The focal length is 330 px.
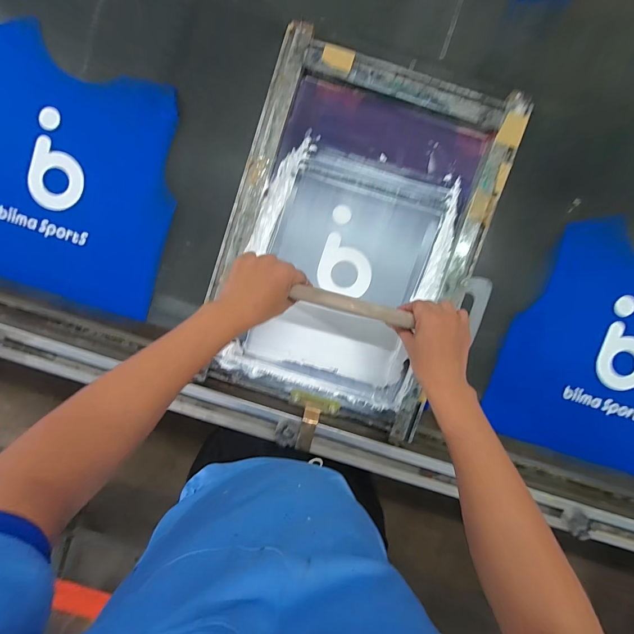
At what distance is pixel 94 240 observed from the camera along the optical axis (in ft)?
1.848

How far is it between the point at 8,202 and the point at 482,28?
840 mm

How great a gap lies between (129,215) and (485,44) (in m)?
0.668

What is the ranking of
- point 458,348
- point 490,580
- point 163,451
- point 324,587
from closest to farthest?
point 324,587 < point 490,580 < point 458,348 < point 163,451

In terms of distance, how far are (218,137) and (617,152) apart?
0.649m

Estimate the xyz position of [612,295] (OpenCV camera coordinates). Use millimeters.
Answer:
(500, -36, 550)

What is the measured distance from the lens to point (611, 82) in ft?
1.773

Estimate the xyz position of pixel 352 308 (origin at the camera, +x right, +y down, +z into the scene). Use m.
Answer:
(0.048, -0.011, 0.441)

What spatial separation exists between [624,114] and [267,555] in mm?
794

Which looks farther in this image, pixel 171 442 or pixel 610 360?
pixel 171 442

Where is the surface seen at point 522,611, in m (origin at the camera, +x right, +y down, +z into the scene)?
(0.183, 0.261, 0.289)

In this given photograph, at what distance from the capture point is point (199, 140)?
1.700 feet

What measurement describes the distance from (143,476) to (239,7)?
4.841 feet

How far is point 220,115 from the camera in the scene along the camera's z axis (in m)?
0.515

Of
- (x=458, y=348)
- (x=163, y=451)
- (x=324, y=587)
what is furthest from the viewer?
(x=163, y=451)

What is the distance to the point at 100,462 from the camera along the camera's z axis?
0.282 meters

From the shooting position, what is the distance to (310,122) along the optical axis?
536 millimetres

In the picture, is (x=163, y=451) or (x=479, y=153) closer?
(x=479, y=153)

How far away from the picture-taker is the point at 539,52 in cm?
54.0

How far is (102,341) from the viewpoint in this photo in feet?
1.863

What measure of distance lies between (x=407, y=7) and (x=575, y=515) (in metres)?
0.883

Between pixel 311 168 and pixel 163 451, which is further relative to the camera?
pixel 163 451
